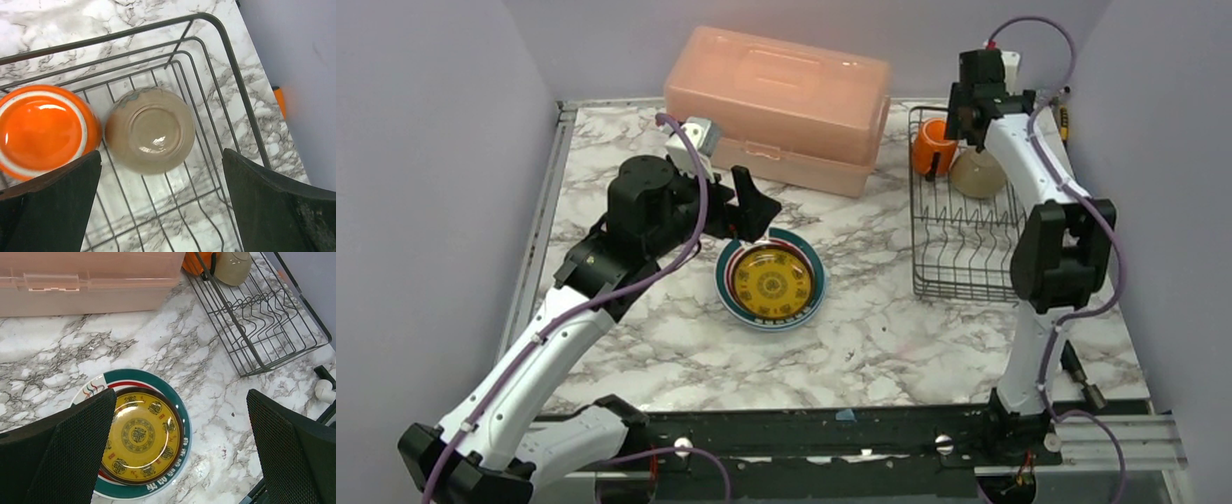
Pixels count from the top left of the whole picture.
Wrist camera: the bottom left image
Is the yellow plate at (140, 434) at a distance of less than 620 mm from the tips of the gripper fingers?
Yes.
